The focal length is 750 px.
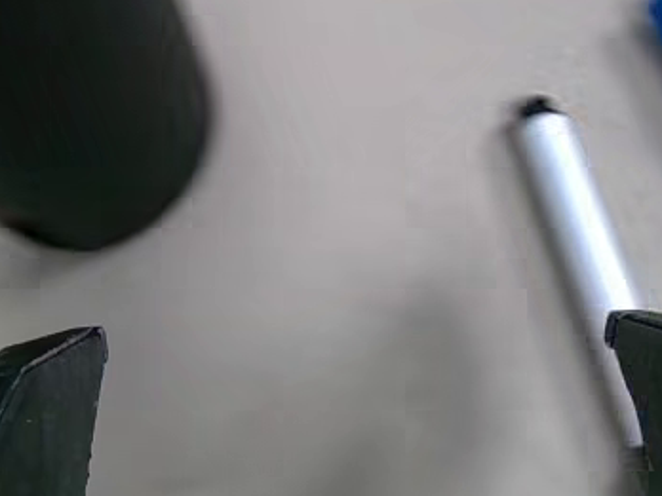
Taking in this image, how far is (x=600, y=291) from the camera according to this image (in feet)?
0.456

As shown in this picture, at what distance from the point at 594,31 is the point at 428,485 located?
98mm

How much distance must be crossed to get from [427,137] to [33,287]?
0.288 feet

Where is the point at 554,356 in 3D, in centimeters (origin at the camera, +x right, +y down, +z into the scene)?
(4.0, 2.0, 13.6)

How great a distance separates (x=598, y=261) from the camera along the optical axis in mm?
141

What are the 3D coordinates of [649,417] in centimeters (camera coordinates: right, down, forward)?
(3.9, 2.1, 9.4)

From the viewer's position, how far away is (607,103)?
0.504 feet

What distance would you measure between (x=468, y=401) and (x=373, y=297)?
0.086 ft

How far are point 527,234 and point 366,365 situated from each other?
4.0 cm

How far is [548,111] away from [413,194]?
0.032m

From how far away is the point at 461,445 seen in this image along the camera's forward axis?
133mm

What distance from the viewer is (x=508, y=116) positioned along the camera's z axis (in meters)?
0.155

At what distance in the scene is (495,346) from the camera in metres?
0.138

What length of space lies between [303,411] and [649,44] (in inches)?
4.04

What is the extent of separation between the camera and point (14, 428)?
6.9 cm

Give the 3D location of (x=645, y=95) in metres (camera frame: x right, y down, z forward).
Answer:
(0.063, -0.030, 0.154)

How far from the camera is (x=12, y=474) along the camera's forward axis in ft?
0.223

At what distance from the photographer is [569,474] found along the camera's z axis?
0.130 m
